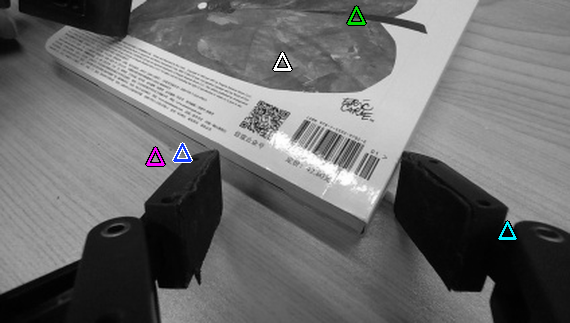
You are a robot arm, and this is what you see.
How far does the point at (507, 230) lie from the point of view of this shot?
~2.5 inches

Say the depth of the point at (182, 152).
~4.9 inches

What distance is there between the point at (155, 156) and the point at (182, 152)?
~0.5 inches

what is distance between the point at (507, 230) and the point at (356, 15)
~4.2 inches

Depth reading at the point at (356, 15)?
~5.1 inches

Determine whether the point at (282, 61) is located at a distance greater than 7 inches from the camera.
No

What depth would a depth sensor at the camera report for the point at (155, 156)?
~4.9 inches

